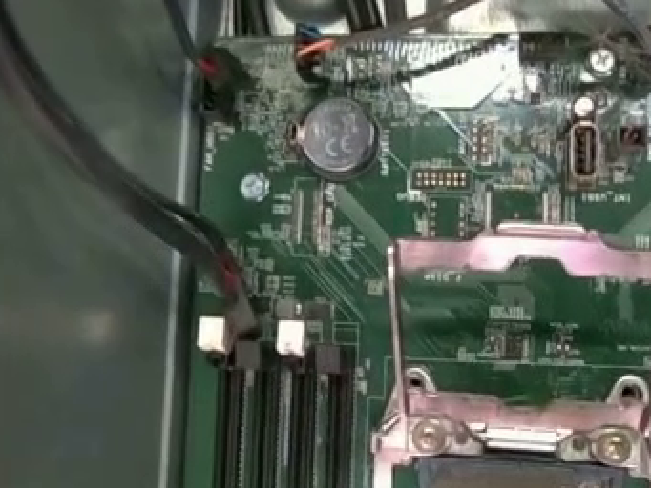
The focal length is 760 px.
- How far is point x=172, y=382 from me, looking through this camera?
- Approximately 207 millimetres
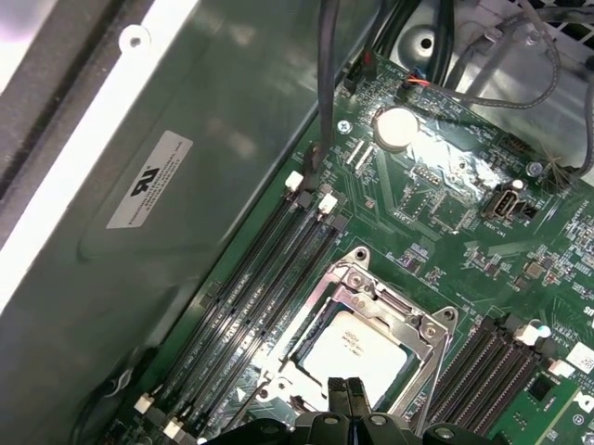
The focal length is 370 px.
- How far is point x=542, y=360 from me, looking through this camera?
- Approximately 192 millimetres
